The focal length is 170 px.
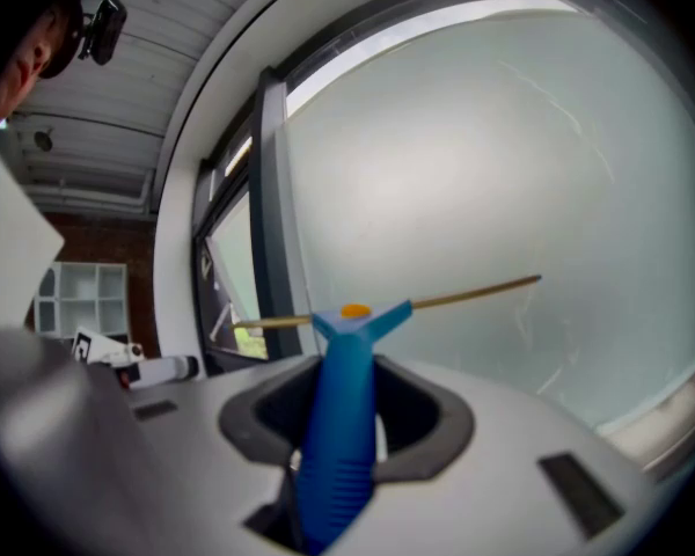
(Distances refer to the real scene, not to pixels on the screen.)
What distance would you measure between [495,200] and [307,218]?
0.468 metres

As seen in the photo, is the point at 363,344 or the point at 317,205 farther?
the point at 317,205

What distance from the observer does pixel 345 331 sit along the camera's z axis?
11.2cm

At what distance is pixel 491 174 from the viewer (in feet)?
0.806

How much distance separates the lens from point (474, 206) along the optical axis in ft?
0.890

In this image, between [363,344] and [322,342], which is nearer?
[363,344]

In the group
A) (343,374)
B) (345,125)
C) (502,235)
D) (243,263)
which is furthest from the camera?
(243,263)

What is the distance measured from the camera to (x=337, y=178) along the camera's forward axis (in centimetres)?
43.6

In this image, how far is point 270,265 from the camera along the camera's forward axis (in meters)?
0.425

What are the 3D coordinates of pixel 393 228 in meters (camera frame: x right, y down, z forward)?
(0.099, -0.106, 0.360)

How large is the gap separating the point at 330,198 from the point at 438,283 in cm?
34.7

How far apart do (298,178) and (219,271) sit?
905 millimetres

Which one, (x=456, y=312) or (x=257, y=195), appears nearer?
(x=456, y=312)

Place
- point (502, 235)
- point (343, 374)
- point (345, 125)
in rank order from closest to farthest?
1. point (343, 374)
2. point (502, 235)
3. point (345, 125)

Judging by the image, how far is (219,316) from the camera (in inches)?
39.69

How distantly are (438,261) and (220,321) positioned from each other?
1.289 meters

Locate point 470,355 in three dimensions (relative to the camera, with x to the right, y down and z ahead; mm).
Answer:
(236, 149, 279)

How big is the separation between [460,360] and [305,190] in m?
0.604

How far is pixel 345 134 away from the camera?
41.8cm

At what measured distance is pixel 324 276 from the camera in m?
0.464

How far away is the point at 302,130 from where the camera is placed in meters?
0.517

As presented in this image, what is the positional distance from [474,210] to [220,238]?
1.324 m

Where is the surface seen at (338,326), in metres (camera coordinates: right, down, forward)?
(-0.006, 0.034, 0.122)
